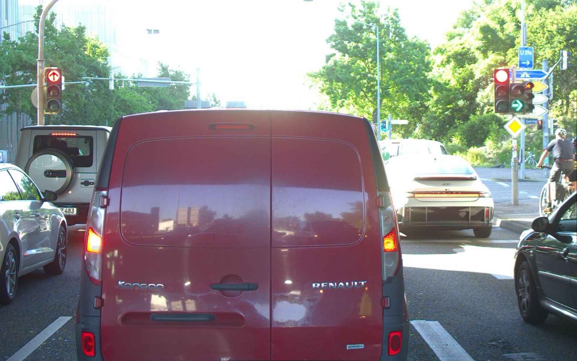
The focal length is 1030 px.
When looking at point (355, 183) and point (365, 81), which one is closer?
point (355, 183)

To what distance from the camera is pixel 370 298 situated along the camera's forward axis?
5137 mm

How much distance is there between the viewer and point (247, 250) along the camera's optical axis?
16.7ft

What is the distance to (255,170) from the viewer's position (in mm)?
5118

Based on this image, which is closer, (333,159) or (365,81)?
(333,159)

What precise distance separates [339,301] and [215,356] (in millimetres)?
668

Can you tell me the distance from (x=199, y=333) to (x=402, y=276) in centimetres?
105

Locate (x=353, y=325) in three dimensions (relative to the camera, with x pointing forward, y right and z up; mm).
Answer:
(5085, 333, -726)

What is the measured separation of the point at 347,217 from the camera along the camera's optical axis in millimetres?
5127

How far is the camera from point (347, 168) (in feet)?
17.1

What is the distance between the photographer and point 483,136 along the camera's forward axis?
7852 centimetres

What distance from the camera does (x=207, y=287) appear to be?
16.7ft

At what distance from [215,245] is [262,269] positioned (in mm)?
258

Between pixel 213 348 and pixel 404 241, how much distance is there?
109 cm

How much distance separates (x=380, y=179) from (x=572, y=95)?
67492mm

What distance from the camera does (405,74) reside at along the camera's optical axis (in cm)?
7065

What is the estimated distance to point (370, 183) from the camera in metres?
5.13

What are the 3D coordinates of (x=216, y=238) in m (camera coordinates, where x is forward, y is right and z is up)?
(5.07, -0.34, -0.30)

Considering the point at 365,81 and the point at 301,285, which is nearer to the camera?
the point at 301,285

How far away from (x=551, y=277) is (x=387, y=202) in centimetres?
395

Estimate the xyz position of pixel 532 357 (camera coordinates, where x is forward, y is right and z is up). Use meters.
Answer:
(7.95, 1.90, -1.38)
